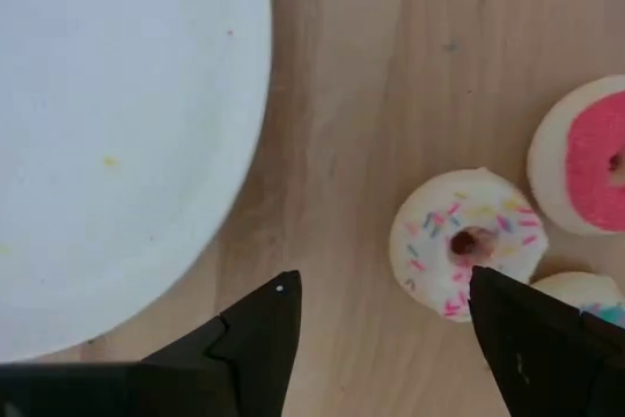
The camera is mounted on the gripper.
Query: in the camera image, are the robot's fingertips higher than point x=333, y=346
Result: yes
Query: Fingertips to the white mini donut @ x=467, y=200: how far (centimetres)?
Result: 3.9 centimetres
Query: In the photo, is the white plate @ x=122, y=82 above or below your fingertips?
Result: above
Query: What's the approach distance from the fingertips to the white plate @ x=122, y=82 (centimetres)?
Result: 2.1 centimetres
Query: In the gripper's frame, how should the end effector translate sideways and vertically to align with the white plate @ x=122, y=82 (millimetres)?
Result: 78 millimetres to the left, 54 millimetres up
